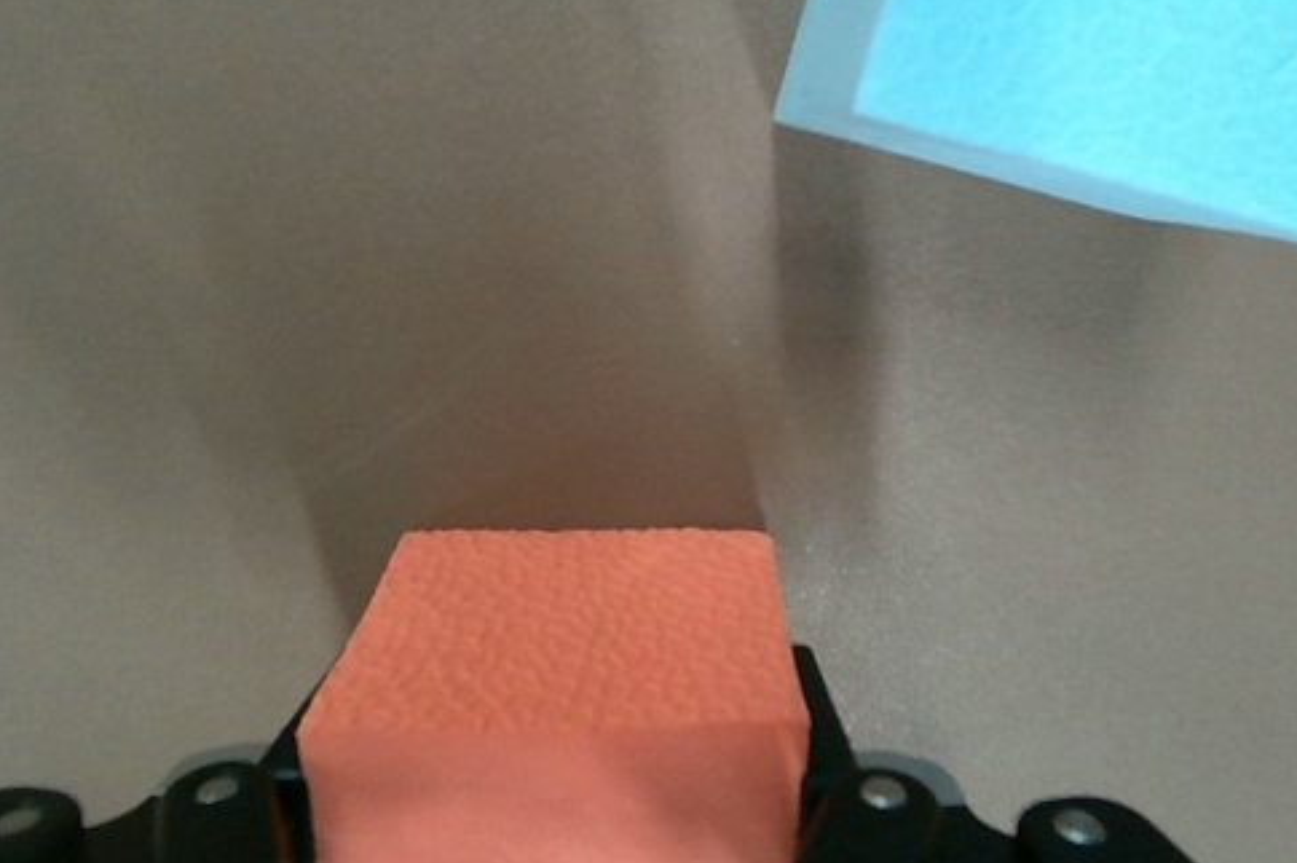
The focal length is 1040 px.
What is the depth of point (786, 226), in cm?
16.3
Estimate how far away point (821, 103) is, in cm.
11.6
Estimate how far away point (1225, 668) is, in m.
0.178
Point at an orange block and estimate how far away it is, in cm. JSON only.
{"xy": [556, 730], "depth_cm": 11.3}
